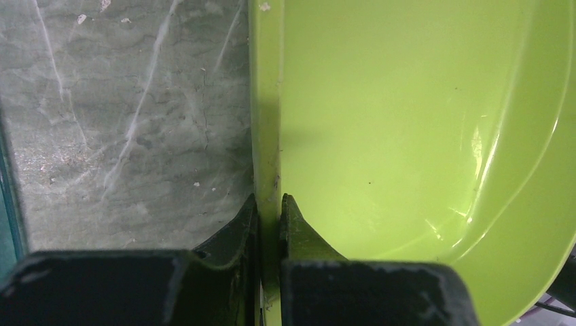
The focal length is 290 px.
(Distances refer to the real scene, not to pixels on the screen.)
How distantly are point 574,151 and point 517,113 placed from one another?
4.6 centimetres

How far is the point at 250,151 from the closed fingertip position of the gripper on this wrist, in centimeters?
4.8

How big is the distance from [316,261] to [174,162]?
0.151m

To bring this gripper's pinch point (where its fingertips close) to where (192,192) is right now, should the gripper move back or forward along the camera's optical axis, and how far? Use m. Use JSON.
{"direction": "forward", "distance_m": 0.031}

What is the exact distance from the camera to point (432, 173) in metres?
0.242

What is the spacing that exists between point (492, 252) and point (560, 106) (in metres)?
0.130

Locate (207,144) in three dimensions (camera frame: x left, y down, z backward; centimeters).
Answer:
(4.7, -1.2, -17.3)

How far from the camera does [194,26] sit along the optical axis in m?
0.147

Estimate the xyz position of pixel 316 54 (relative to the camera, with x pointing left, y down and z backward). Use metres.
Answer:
(-0.017, -0.065, -0.173)

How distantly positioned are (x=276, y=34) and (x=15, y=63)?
0.119m

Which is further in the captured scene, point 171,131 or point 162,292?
point 171,131

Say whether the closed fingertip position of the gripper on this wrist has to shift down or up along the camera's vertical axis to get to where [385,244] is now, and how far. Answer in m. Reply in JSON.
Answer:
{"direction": "down", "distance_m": 0.052}

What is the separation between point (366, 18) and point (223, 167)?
126 mm

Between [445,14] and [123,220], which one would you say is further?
[445,14]

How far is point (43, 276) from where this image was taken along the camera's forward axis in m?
0.033

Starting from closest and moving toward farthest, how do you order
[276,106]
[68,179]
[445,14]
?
[276,106]
[68,179]
[445,14]

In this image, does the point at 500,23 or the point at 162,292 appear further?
the point at 500,23

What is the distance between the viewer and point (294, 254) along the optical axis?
0.076 m

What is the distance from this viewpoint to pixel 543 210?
0.231 metres

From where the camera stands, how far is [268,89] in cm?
9.5

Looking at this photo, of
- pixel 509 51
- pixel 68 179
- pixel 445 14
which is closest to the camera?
pixel 68 179

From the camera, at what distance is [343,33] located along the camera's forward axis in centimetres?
17.4

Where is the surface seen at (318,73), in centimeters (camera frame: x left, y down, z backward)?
(-1.9, -5.5, -17.7)

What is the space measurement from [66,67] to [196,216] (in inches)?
4.12

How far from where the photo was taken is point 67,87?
0.136 meters

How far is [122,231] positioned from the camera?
0.564 ft

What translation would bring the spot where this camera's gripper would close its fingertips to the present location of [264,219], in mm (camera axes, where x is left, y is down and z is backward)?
(2, 2, 43)
